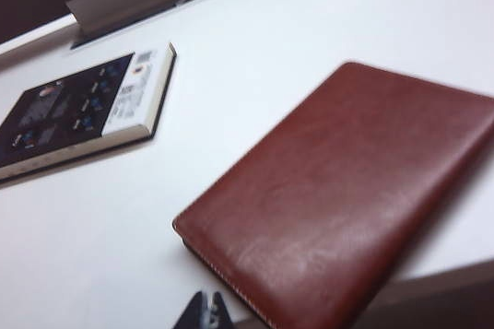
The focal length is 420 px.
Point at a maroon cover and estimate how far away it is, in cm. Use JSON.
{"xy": [305, 227], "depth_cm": 27.3}
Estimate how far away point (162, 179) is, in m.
0.399
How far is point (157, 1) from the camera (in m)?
0.775
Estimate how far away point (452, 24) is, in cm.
40.4
